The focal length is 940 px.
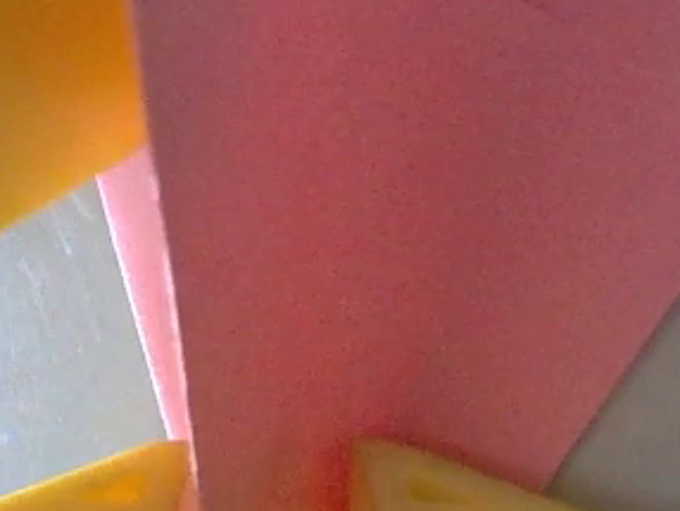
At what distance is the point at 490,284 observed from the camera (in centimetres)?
8.4

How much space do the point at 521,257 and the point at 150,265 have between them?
0.047 metres

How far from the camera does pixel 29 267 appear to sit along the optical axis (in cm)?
12.3

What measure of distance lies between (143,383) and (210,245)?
0.120 feet

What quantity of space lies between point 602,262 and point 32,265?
0.076 m

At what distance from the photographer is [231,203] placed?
0.274 feet

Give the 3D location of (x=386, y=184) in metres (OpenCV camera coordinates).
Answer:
(0.004, -0.006, 0.082)

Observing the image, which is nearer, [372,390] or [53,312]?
[372,390]

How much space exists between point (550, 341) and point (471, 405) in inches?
0.40

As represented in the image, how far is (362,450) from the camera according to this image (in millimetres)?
91

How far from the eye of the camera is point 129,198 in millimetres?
109

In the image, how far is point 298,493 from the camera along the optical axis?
3.73 inches

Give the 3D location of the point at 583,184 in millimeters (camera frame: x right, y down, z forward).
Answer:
(20, -6, 78)

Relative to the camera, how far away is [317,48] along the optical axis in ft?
0.258

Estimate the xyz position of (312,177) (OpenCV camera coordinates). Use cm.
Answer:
(-0.2, -0.7, 8.2)

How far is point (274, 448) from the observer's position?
0.092 m

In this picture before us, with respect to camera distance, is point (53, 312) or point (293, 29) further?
point (53, 312)

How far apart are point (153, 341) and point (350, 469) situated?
0.031 metres

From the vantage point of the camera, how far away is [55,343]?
0.403ft
